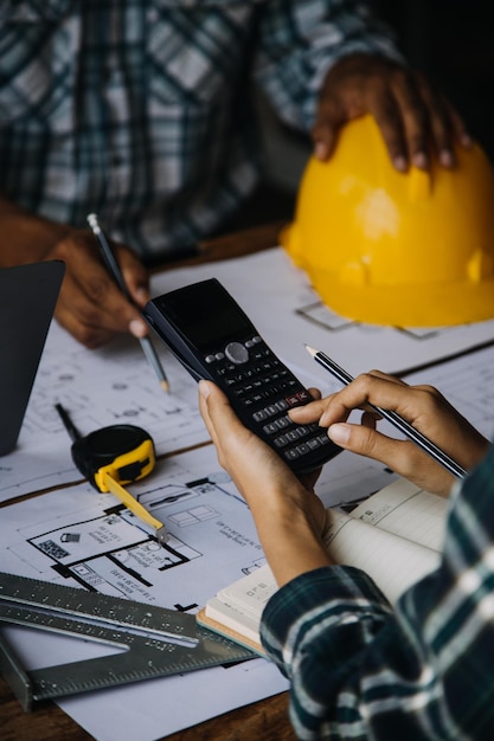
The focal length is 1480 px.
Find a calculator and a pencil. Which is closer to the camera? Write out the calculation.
Calculator: at (238, 368), depth ≈ 97.5 cm
Pencil: at (128, 296), depth ≈ 122.4 cm
Compare the depths: 97.5 < 122.4
Answer: calculator
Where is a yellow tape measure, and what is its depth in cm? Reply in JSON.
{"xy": [115, 462], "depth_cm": 101.7}
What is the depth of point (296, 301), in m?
1.35
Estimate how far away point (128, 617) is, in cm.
88.7
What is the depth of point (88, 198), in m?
1.61
